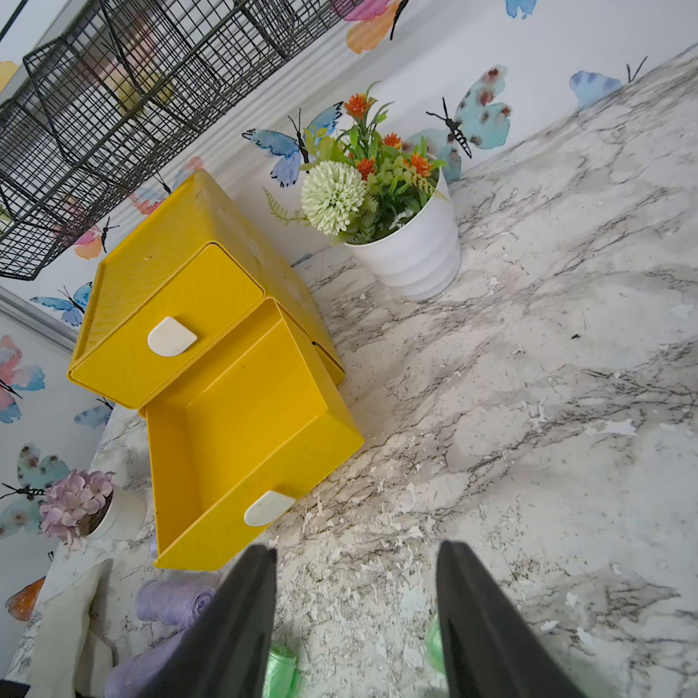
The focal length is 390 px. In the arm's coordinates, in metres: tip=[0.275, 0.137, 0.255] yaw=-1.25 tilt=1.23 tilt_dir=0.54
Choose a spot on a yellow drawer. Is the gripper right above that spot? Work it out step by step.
Yellow drawer: pixel (251, 425)
Going straight down, the gripper lands at: (548, 657)
Offset right in the picture ≈ -0.216 m
Offset up in the picture ≈ 0.179 m
Picture right, in the arm's axes = (cos(yaw), sin(yaw)) = (cos(-1.25), sin(-1.25)) = (0.315, -0.949)
Picture up, in the arm's axes = (-sin(yaw), cos(yaw)) = (0.949, 0.315)
Move = offset right × picture right + offset up × picture up = -0.216 × (0.315, -0.949) + 0.179 × (0.949, 0.315) = (0.102, 0.261) m
Goal = tip + move = (0.275, 0.137) + (0.102, 0.261) = (0.377, 0.398) m
Distance to move = √(0.102² + 0.261²) = 0.280 m
Lined up (within 0.02 m)? 0.280 ≥ 0.02, so no
